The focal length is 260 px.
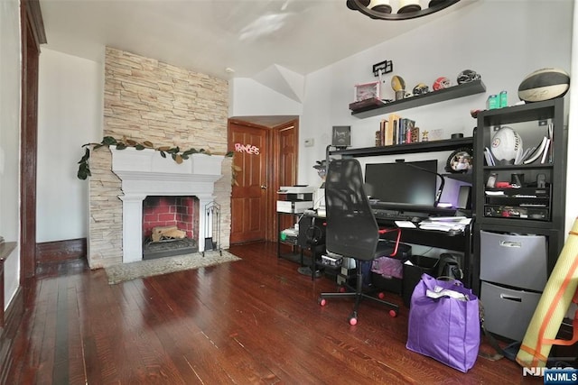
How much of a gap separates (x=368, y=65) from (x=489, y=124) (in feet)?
5.50

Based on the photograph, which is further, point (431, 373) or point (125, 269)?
point (125, 269)

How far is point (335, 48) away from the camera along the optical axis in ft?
10.4

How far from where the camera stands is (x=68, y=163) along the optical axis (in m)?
3.44

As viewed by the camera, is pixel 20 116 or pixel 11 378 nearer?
pixel 11 378

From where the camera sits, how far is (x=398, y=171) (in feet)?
8.65

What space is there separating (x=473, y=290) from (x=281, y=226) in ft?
9.76

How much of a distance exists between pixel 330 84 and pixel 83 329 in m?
3.62

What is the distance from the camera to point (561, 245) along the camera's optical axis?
1.56 metres

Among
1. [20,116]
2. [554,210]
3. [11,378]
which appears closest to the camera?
[11,378]

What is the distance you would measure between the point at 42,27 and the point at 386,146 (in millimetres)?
3826

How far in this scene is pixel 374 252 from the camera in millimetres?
1851

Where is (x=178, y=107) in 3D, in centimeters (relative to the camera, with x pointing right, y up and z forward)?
(-158, 121, 376)

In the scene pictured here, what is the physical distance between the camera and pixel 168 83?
3662mm

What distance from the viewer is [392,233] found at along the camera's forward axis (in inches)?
90.3

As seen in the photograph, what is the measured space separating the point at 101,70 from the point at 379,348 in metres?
4.36

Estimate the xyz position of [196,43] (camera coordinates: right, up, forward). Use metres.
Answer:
(-1.09, 1.76, 3.11)

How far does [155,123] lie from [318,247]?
271cm

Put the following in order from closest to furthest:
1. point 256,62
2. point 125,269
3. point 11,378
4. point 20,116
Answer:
point 11,378 → point 20,116 → point 125,269 → point 256,62

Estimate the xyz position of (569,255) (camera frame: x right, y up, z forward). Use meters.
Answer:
(1.48, -0.33, 1.39)

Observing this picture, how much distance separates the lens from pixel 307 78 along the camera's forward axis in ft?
13.0

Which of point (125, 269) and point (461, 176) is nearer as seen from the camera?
point (461, 176)

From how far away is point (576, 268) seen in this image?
1.37 meters
